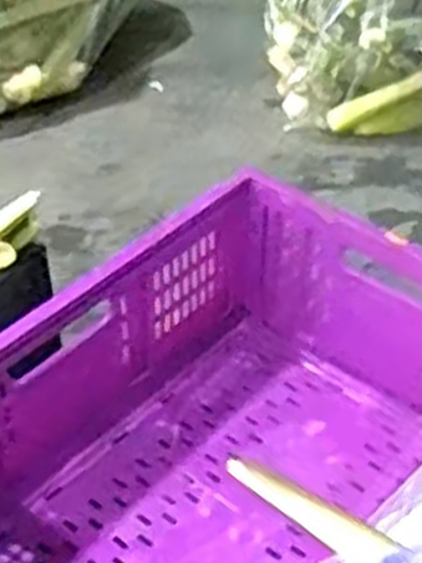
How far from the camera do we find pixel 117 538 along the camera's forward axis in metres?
0.971

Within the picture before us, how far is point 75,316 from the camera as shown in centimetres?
94.6

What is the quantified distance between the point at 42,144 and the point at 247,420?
2.138ft

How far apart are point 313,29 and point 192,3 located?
19.73 inches

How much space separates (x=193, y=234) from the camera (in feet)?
3.417

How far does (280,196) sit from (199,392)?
0.237 meters

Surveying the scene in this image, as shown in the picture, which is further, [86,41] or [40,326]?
[86,41]

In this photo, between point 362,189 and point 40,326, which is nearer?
point 40,326

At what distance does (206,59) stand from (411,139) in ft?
1.228

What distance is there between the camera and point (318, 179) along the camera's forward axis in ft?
4.894

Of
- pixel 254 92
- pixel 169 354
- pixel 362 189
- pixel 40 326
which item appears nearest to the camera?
pixel 40 326

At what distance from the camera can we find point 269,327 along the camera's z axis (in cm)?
122.6

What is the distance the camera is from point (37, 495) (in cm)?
100.0

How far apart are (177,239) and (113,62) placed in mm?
894

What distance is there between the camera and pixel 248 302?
1.199 meters

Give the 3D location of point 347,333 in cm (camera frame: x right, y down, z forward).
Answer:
(15.5, 5.9, 111.6)

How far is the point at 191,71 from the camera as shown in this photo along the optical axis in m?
1.650

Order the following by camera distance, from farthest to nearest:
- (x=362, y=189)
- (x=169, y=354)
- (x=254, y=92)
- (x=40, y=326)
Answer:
(x=254, y=92), (x=362, y=189), (x=169, y=354), (x=40, y=326)

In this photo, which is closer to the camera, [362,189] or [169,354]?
[169,354]

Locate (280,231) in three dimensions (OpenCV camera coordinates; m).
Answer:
(0.076, -0.054, 1.088)

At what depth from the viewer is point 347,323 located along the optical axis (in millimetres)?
1110

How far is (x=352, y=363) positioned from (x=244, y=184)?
0.244 m

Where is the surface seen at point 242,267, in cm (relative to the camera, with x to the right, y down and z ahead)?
(3.6, -1.5, 114.6)
